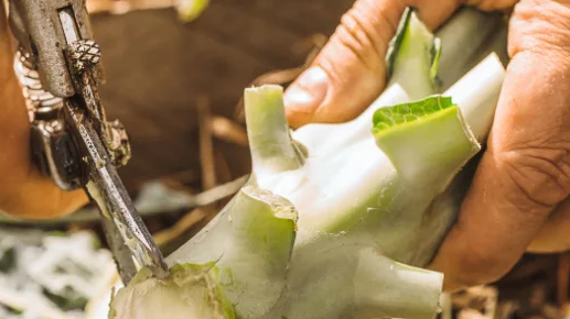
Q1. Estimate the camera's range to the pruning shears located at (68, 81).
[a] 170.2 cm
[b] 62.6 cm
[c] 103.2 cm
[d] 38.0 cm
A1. d

